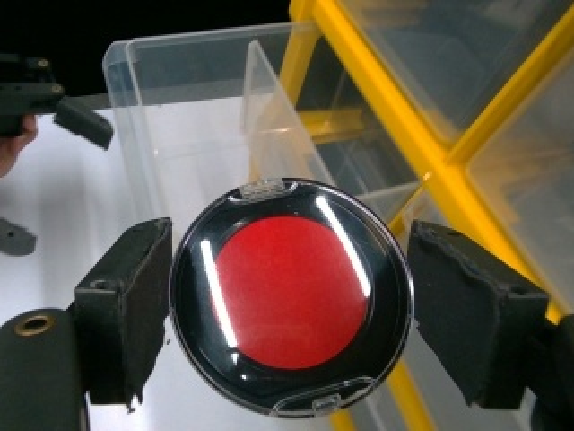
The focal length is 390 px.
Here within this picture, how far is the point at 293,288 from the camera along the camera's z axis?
0.083 meters

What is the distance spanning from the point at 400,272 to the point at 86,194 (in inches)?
13.43

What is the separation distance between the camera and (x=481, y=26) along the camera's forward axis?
0.469 ft

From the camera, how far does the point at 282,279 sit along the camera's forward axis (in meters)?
0.084

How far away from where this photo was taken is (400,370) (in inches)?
8.22

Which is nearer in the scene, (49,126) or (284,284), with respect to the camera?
(284,284)

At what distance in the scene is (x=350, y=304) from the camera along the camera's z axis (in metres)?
0.082

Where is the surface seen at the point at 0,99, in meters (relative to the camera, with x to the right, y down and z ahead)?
(-0.178, -0.072, 0.224)

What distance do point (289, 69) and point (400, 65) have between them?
0.086 m

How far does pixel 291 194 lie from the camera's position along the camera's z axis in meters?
0.090

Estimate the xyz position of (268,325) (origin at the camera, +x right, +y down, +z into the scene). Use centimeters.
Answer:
(-0.4, 2.3, 8.0)

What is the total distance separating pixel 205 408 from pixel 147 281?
0.245m

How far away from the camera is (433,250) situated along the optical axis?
0.297 ft

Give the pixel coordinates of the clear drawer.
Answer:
(183, 115)

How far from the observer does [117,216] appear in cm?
34.6

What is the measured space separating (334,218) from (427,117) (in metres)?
0.103

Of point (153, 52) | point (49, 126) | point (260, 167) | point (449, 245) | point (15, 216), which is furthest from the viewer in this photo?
point (49, 126)

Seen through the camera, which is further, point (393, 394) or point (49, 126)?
point (49, 126)
